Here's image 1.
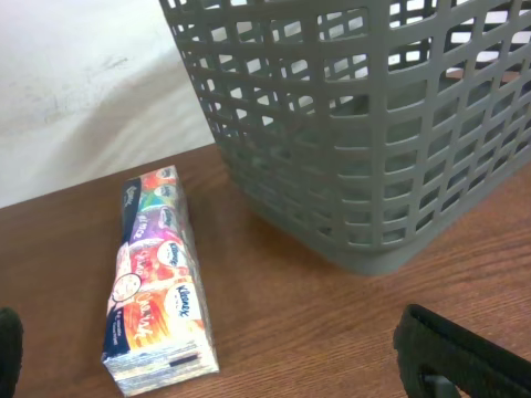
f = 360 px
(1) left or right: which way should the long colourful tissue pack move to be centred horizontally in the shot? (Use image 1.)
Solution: Right
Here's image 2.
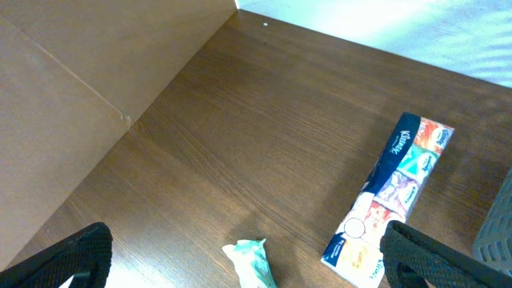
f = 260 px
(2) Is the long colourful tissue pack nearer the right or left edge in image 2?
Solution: Right
